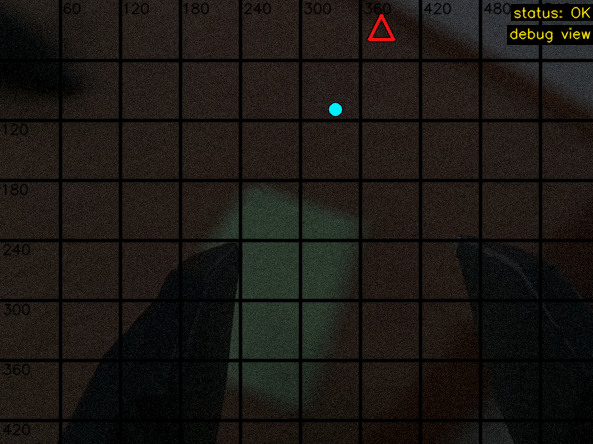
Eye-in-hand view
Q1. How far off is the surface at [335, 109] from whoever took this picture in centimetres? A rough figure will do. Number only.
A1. 21

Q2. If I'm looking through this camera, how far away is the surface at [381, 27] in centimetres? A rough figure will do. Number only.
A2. 25

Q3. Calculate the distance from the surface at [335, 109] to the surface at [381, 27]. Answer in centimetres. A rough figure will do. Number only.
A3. 8

